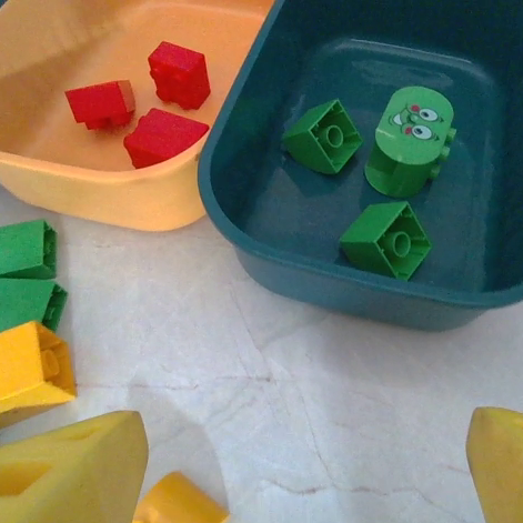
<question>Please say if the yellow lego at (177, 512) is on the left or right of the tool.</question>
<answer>Confirmed: left.</answer>
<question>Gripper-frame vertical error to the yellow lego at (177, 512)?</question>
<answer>Shift 9.3 cm down.</answer>
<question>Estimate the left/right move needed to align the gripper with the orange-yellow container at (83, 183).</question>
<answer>It's 10.4 cm left.</answer>
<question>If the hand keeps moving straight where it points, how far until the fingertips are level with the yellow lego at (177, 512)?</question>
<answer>The yellow lego at (177, 512): 4.5 cm.</answer>
